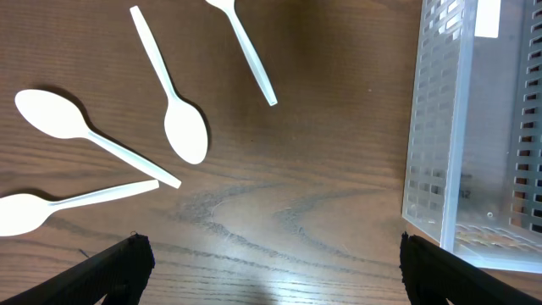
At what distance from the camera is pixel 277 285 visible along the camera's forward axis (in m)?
0.279

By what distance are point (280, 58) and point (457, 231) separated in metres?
0.244

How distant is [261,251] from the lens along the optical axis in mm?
278

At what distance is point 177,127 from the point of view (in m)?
0.273

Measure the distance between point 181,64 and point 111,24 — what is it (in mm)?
81

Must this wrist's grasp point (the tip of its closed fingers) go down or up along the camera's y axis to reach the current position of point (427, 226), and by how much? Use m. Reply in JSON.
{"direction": "down", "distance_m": 0.027}

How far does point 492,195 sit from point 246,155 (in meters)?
0.257

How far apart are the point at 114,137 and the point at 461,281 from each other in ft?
0.968

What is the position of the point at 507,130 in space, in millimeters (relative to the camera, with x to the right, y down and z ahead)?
(240, -24, 280)

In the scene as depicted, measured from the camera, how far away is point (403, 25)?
0.279 m

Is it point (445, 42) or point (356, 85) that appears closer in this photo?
point (445, 42)

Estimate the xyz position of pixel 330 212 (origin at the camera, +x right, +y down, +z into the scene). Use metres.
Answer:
(0.057, 0.060, 0.279)

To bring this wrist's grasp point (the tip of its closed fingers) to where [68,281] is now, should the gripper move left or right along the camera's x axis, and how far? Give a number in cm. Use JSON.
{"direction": "left", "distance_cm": 4.6}

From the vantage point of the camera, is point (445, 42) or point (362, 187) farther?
point (362, 187)

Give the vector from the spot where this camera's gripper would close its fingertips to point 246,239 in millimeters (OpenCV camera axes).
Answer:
(-28, 53, 182)

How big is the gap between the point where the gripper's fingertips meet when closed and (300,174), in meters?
0.185

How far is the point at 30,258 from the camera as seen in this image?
0.894ft

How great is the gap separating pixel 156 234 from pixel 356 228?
20.2 cm

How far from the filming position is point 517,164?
273mm

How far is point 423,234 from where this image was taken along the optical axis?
0.921 feet

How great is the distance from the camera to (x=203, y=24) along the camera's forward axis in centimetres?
27.4

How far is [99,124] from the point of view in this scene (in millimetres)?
273

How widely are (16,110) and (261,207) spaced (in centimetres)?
26.2

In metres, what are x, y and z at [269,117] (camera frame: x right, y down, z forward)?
(-0.005, -0.036, 0.277)
